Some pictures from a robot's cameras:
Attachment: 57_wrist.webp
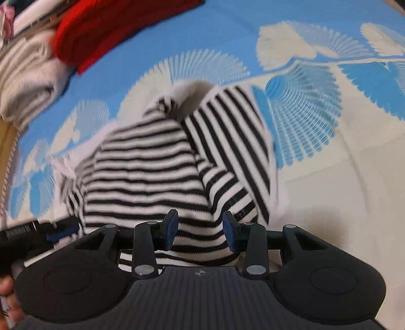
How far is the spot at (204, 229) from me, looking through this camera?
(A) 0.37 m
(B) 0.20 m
(B)
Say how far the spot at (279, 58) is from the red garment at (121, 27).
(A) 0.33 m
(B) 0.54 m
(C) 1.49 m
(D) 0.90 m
(B)
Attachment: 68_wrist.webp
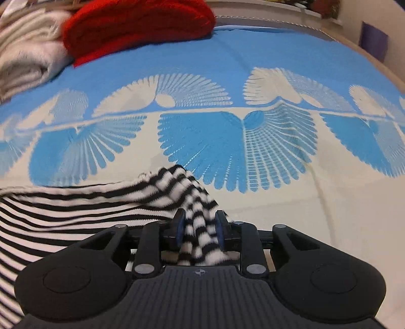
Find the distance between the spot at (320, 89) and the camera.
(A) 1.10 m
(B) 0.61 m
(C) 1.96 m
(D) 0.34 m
(D)
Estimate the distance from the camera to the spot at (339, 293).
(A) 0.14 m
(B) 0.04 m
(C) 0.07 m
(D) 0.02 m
(B)
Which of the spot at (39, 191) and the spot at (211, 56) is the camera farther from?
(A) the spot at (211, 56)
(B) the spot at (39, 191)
(A)
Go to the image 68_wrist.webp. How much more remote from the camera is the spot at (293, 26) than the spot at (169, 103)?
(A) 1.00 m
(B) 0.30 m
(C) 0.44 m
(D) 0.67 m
(C)
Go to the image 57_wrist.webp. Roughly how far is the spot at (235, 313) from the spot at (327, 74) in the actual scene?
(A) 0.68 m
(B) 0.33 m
(B)
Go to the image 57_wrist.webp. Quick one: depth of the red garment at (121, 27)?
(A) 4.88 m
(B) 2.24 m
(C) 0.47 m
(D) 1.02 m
(C)
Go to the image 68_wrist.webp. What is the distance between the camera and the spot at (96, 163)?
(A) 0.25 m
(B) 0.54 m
(A)
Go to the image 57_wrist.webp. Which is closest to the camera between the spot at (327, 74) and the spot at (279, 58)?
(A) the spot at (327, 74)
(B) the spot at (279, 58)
(A)
